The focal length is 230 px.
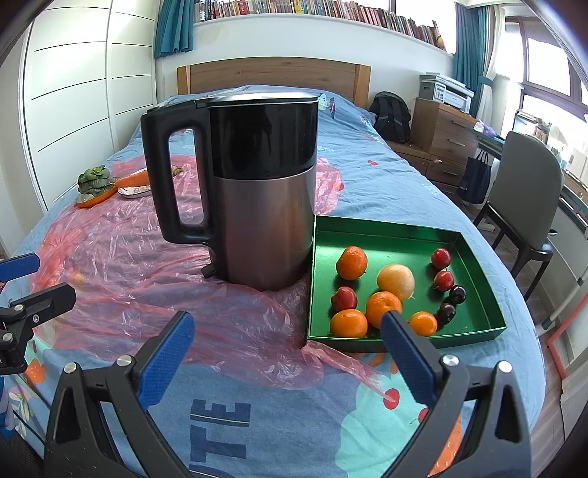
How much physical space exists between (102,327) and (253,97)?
1.081 ft

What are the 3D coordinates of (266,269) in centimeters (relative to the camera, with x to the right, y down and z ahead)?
(-2.6, 2.8, 27.7)

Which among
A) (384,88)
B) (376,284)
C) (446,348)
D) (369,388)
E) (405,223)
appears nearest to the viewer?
(369,388)

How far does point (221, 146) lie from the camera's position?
187mm

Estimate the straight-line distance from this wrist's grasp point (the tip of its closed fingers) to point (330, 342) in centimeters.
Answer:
11.4

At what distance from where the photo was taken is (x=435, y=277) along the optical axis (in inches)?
11.32

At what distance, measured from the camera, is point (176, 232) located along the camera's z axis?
0.219 metres

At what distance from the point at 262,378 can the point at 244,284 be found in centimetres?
12.6

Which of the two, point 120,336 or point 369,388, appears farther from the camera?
point 120,336

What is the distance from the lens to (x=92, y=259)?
0.311 meters

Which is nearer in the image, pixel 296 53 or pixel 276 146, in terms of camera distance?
pixel 276 146

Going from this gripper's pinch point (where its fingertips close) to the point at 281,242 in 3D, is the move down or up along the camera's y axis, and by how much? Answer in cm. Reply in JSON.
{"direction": "up", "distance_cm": 4.1}

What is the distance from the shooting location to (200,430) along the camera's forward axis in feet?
0.497

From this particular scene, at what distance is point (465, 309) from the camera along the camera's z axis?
0.256 meters

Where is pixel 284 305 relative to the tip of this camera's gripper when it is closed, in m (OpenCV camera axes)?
(-0.004, 0.034, 0.138)

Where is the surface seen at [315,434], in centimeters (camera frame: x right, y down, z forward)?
(2.5, 17.0, 15.2)

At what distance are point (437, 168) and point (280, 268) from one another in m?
1.753

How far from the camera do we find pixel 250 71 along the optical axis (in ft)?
4.432

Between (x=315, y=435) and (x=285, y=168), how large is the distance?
251 millimetres

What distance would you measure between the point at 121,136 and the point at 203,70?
0.829 m

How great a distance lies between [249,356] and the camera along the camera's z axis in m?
0.215

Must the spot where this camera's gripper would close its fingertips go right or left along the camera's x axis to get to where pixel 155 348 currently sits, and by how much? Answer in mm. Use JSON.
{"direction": "left", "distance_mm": 53}

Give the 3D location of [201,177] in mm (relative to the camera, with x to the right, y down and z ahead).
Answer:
(-91, -73, 220)

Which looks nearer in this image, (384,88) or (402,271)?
(402,271)

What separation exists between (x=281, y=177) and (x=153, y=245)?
10.78 inches

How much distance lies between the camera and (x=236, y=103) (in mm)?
159

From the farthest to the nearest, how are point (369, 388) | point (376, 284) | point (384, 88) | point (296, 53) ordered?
point (384, 88)
point (296, 53)
point (376, 284)
point (369, 388)
